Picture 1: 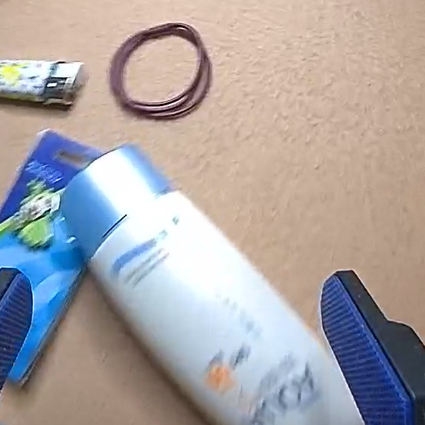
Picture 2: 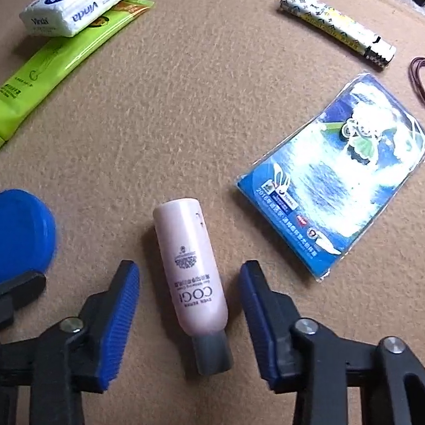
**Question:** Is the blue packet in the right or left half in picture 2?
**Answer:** right

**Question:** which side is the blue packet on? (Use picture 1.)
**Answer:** left

